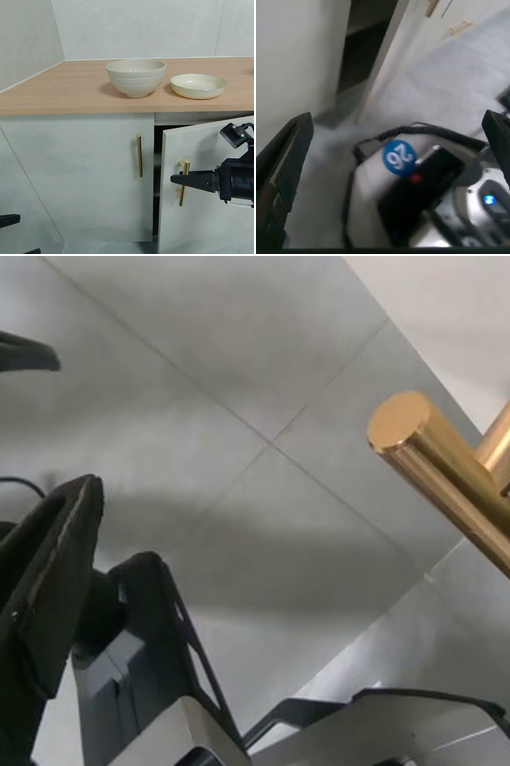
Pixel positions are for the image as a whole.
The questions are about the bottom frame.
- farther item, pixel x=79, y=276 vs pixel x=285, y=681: pixel x=285, y=681
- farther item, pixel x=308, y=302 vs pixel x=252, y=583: pixel x=252, y=583
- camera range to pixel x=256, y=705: 962 mm
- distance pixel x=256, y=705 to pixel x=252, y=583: 282 mm
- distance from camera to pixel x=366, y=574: 849 mm
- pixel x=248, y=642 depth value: 866 mm
